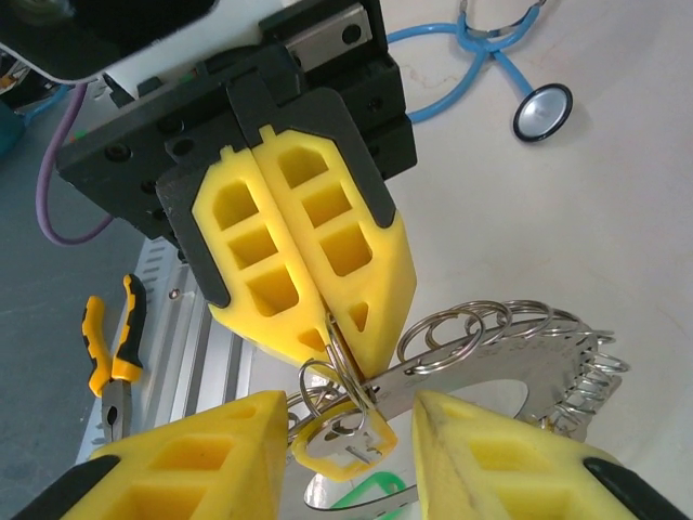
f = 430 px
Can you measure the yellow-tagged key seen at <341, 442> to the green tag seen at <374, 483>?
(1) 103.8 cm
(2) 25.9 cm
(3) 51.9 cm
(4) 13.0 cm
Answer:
4
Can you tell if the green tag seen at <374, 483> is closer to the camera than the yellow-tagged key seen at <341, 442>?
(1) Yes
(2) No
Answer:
2
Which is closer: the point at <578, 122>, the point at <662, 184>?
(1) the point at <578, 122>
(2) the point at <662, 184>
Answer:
2
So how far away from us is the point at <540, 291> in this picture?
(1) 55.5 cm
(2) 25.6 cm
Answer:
2
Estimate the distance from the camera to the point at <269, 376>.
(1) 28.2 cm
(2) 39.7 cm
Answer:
1
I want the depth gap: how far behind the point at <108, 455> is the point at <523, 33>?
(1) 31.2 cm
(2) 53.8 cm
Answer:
1
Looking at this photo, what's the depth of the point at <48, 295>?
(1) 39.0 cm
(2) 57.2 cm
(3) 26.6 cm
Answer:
1
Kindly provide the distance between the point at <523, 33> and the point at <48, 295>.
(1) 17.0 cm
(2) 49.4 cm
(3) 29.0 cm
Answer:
2
